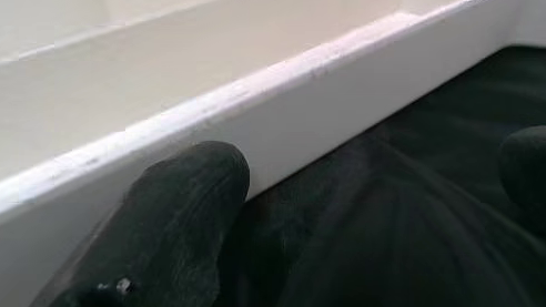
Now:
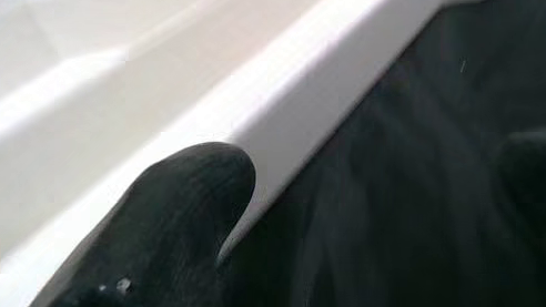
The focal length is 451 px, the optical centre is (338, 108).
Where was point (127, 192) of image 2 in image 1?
on the gripper
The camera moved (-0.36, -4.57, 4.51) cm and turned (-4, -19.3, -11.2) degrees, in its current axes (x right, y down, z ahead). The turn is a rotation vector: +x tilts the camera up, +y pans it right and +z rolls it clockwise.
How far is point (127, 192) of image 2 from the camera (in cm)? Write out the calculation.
Same point in image 1: it moves with the camera, so can't triangulate
Depth ~ 7.3 cm
